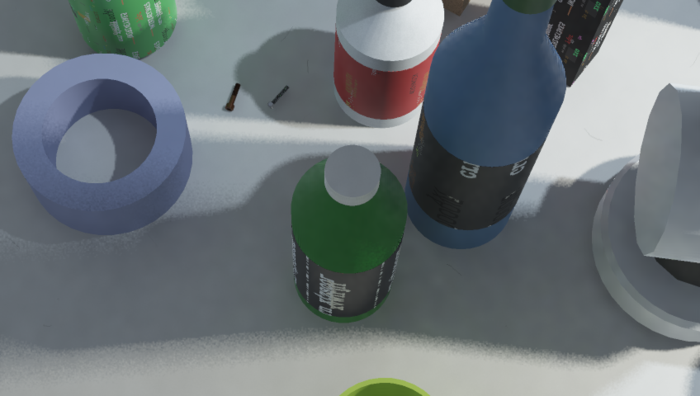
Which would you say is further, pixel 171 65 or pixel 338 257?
pixel 171 65

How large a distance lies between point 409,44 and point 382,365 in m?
0.212

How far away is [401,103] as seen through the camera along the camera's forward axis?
81.5 cm

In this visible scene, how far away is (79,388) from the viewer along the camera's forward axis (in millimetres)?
776

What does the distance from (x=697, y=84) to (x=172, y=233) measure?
1.293 feet

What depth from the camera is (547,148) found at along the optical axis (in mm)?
847

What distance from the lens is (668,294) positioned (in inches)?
30.51

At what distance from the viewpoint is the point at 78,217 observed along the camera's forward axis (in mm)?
784

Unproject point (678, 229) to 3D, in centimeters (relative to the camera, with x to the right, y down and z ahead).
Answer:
(18.5, 1.8, 66.9)

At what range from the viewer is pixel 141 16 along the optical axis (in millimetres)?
807

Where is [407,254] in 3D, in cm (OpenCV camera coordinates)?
(3.9, 3.9, 81.6)

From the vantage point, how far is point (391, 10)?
0.732 meters

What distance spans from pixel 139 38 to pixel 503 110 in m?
0.312

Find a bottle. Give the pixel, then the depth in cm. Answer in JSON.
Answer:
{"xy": [347, 234], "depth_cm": 66.0}

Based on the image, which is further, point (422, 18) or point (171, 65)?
point (171, 65)

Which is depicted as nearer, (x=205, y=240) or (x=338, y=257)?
(x=338, y=257)

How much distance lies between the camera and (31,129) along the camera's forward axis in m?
0.787

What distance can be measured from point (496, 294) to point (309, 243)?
185 mm
